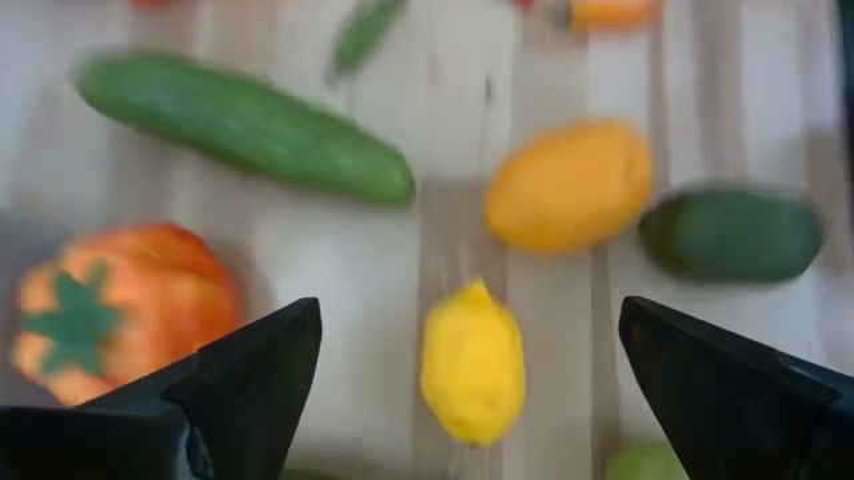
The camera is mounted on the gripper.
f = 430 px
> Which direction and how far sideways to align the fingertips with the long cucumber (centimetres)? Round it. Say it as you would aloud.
ten centimetres to the left
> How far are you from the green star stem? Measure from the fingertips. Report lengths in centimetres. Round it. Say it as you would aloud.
fifteen centimetres
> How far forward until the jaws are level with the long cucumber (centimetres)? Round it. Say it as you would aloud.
eleven centimetres
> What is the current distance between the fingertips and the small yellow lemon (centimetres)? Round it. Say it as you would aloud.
six centimetres
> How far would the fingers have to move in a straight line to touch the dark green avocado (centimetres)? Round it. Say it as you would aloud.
fifteen centimetres
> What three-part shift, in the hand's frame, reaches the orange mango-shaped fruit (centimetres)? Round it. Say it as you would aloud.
five centimetres to the right, then two centimetres up, then eight centimetres forward
